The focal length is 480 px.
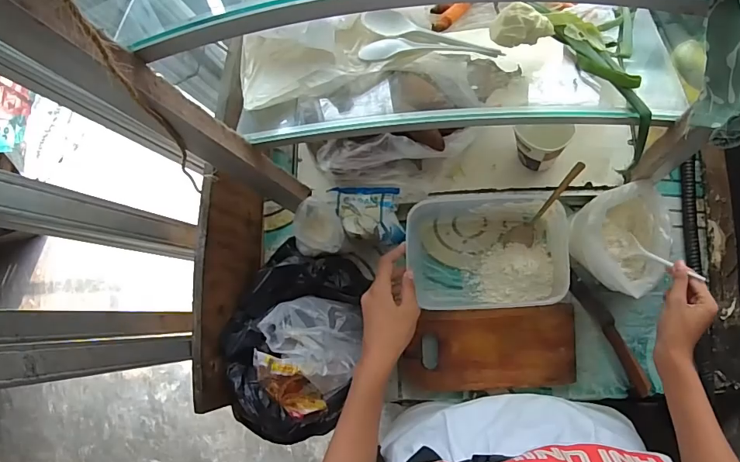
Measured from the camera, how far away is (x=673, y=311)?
42.2cm

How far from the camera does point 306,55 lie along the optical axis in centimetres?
52.6

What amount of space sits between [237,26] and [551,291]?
19.32 inches

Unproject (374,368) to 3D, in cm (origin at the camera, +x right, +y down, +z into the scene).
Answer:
(0.3, 14.1, 47.8)

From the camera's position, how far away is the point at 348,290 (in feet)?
1.954

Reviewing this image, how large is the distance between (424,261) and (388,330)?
6.81 inches

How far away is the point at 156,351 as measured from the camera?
499 millimetres

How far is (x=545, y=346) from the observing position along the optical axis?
587 millimetres

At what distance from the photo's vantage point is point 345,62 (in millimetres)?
493

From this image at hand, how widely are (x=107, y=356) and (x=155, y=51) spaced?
296mm

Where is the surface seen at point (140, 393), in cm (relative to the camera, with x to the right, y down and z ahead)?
(-87.5, 55.1, 154.9)

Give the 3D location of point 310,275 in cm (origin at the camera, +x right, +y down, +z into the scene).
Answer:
(-7.4, 5.3, 58.6)

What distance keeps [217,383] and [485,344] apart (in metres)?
0.351

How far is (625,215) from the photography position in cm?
54.7

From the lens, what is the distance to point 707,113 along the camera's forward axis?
230mm

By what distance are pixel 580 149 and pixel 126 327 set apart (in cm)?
65.0

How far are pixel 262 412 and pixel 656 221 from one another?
0.525 metres

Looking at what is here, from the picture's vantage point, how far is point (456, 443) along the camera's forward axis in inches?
16.08
